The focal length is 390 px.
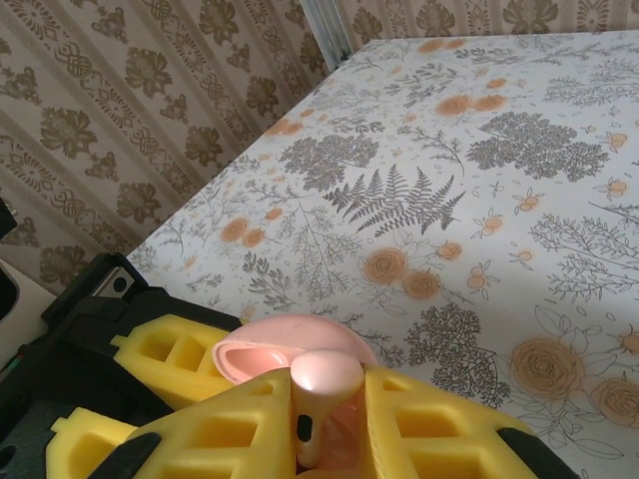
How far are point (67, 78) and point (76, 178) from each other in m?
0.134

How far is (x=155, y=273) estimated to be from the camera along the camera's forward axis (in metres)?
0.497

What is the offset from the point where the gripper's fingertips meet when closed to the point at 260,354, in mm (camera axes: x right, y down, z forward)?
(-18, -5, 10)

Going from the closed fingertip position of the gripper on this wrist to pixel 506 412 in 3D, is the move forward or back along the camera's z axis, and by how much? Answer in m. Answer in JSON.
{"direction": "forward", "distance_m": 0.143}

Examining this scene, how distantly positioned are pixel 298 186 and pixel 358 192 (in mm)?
92

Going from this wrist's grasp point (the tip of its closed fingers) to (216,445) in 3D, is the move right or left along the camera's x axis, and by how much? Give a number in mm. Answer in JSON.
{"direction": "left", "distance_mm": 20}

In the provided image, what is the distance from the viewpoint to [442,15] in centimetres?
57.2

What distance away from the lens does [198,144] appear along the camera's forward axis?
0.654m

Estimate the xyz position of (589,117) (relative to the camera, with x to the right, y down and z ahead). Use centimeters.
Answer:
(25.3, -11.5, 36.4)

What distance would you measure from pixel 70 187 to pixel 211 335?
0.543 m

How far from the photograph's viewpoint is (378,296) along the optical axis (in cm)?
33.1

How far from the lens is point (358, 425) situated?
84 millimetres

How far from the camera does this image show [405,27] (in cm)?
63.3

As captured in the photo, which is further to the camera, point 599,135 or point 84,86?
point 84,86

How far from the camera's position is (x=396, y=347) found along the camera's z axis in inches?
11.59

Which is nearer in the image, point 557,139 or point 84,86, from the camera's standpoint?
point 557,139

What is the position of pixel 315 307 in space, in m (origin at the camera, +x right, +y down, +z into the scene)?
(-0.007, 0.062, 0.353)

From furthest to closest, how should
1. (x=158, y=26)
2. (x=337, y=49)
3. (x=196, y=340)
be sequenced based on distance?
(x=337, y=49) → (x=158, y=26) → (x=196, y=340)

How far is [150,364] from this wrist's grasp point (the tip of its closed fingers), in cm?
6.8

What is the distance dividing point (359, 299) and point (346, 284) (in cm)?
2.2

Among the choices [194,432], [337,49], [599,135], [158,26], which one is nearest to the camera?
[194,432]

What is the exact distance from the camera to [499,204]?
342 millimetres

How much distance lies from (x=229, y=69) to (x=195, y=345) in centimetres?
61.8

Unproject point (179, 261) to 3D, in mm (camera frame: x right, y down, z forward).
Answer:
(-181, 29, 491)

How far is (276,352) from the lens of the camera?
0.100 metres

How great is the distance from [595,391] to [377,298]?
0.159 metres

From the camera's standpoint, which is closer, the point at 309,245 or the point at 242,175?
the point at 309,245
